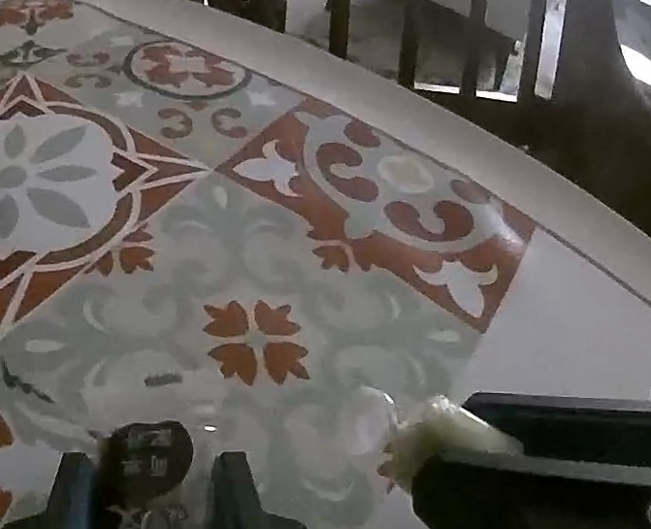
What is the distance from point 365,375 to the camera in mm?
152

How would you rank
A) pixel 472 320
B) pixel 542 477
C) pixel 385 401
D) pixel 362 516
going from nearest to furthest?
pixel 542 477, pixel 362 516, pixel 385 401, pixel 472 320

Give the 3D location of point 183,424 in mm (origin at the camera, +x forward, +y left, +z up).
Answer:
(123, 30, -35)

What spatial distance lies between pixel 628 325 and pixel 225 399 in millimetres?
141

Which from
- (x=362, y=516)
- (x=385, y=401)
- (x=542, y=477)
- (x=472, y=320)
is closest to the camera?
(x=542, y=477)

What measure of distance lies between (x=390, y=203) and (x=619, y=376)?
0.09 m

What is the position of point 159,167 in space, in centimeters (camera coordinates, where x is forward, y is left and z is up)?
(18.8, 5.3, 3.2)

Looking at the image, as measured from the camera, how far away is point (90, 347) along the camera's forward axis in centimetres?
13.9

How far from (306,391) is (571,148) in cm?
44.1

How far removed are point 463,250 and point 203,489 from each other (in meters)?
0.12

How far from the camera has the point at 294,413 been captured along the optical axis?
140 millimetres

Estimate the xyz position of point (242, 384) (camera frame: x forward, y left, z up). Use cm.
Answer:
(14.2, 2.0, -2.9)

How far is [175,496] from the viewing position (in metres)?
0.10

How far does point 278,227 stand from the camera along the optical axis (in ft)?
0.59

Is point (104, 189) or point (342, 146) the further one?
point (342, 146)

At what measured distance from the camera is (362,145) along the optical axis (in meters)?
0.22

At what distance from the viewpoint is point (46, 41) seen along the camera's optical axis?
233 millimetres

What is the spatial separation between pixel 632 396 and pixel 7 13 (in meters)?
0.31

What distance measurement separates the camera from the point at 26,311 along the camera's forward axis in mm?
141

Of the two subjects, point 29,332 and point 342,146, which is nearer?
point 29,332

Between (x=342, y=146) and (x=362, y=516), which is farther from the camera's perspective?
(x=342, y=146)

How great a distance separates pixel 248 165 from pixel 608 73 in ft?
1.25

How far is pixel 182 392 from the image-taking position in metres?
0.14
